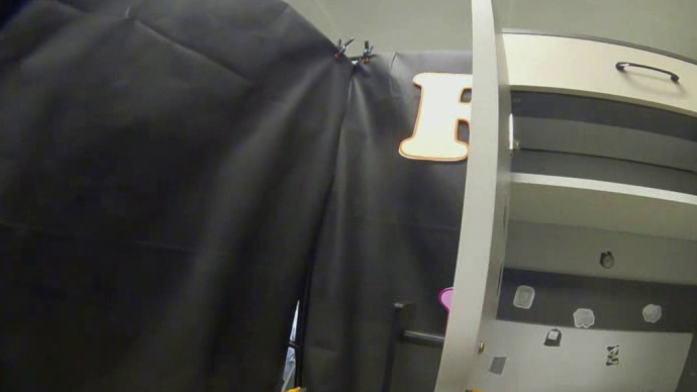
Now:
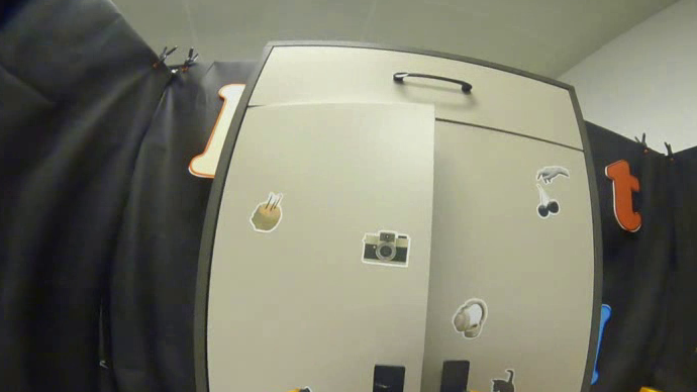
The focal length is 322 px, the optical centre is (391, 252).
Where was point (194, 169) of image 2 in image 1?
[406, 152]
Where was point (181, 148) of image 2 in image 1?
[382, 133]
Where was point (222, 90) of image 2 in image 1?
[416, 78]
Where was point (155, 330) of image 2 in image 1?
[359, 310]
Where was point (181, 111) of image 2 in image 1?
[373, 99]
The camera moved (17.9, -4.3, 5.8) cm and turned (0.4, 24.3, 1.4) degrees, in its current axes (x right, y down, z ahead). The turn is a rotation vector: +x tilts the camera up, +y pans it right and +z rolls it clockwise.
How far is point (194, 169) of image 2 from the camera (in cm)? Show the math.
Same point in image 1: (406, 152)
Lens distortion: too large to triangulate
Estimated depth ≈ 65.0 cm
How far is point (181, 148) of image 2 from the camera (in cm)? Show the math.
Same point in image 1: (382, 133)
Lens distortion: too large to triangulate
Estimated depth ≈ 65.3 cm
